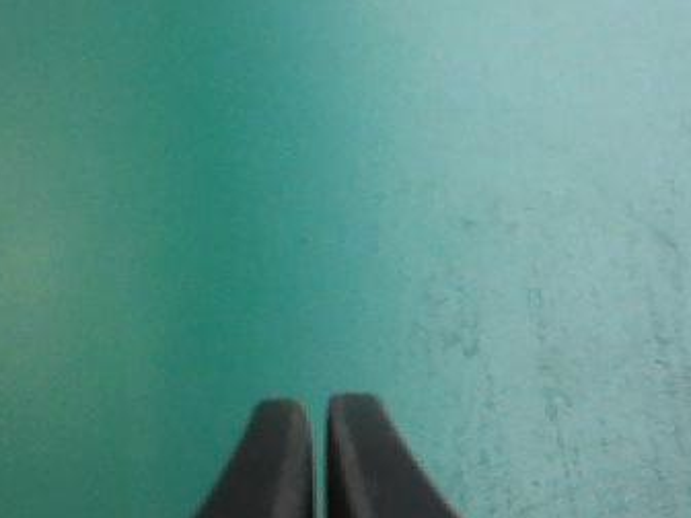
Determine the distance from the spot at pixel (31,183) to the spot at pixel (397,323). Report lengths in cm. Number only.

17.1

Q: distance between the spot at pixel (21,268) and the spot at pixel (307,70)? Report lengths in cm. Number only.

14.9

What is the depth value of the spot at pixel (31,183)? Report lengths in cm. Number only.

43.4

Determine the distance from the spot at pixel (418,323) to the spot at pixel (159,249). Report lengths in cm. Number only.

11.0

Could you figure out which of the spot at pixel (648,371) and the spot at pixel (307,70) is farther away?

spot at pixel (307,70)

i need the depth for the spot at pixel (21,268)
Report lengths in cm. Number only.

41.7

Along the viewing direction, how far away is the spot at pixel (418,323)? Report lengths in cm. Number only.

39.2

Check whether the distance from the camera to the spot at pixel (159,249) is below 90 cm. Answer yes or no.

yes

